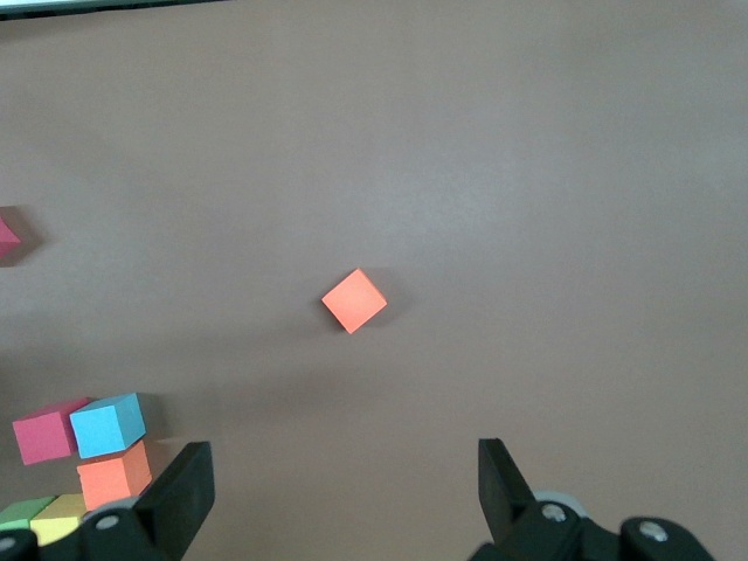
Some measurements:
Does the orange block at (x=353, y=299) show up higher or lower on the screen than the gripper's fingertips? The orange block at (x=353, y=299) is higher in the camera image.
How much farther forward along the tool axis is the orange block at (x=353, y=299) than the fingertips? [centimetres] I'd say 42 centimetres.
